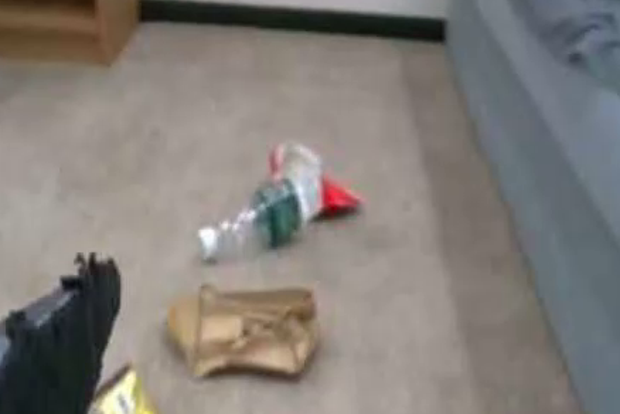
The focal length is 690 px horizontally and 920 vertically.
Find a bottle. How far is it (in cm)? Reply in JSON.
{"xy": [282, 206], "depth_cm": 99.0}
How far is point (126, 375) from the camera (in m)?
0.73
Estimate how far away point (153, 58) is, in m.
1.59
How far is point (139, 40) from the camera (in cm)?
169.1
